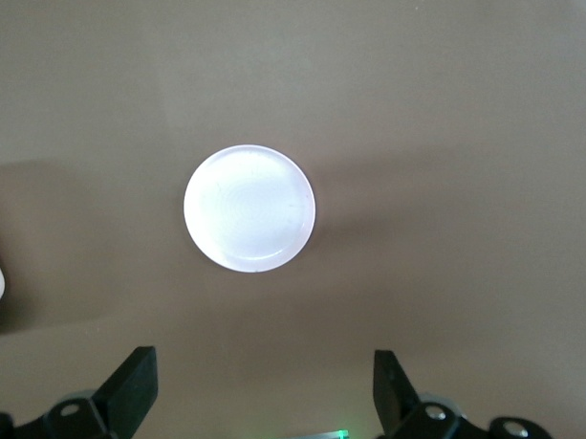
- Camera-to-point at column 249, row 208 range in millimeters?
= 537
- What's the range from the camera to point column 445, row 77 in millimeters?
= 494
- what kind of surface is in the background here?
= a plain, smooth beige-brown surface
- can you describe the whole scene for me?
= a bright white round object sits near the middle of a plain beige-brown surface, with soft shadows around it. two black gripper fingers come in from the bottom corners. a bit of something white shows at the left edge, and something with a green-teal edge peeks in at the bottom.
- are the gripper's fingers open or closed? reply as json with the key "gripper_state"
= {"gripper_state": "open"}
